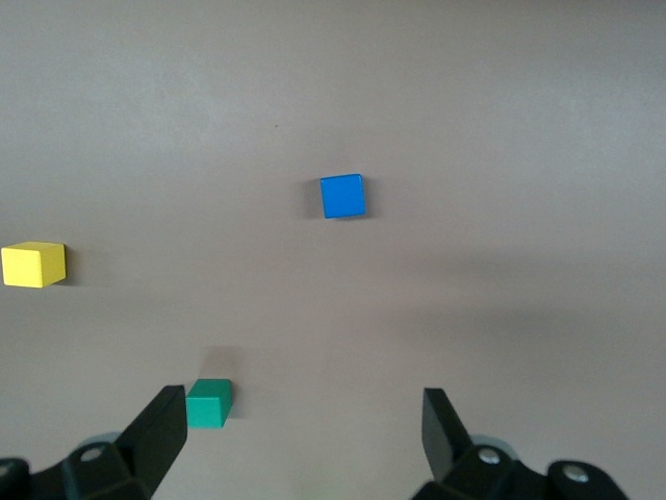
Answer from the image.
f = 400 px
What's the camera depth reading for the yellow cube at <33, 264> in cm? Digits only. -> 50.9
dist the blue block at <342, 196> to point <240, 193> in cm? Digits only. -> 14.5
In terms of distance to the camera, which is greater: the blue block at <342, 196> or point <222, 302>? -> point <222, 302>
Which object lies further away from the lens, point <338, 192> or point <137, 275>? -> point <137, 275>
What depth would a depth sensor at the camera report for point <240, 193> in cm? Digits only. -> 54.0
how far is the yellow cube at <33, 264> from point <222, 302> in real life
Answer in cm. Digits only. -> 23.9
